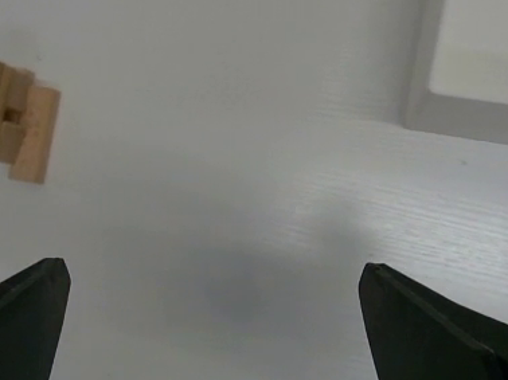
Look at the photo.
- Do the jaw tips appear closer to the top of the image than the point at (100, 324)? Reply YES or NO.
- YES.
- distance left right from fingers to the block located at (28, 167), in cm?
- 14.2 centimeters to the left.
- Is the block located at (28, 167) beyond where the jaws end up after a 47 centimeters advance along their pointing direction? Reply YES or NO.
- NO.
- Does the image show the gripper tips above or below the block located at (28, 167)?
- Below.
